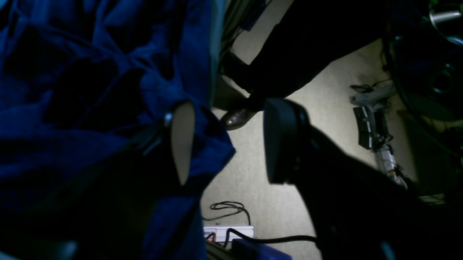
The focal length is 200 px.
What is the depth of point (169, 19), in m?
0.196
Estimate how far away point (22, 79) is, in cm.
13.1
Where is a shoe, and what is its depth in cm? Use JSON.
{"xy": [237, 116], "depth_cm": 94.1}
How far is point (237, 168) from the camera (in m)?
0.942
